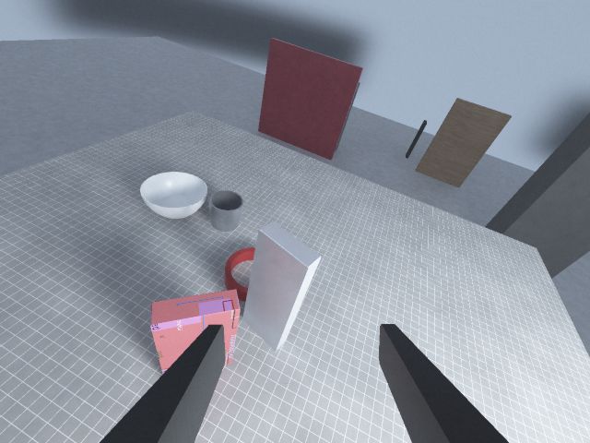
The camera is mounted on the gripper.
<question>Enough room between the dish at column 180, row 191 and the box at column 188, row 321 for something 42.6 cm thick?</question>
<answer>no</answer>
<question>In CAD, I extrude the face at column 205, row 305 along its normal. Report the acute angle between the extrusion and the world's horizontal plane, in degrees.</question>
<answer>90 degrees</answer>
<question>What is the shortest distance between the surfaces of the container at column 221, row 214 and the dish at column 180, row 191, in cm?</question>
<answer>1.2 cm</answer>
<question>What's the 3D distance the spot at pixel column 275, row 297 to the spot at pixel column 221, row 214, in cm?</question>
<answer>22.5 cm</answer>
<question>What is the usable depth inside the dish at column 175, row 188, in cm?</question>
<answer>4.2 cm</answer>
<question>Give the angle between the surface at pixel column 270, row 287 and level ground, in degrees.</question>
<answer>90 degrees</answer>
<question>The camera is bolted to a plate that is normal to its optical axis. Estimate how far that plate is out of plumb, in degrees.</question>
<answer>40 degrees</answer>
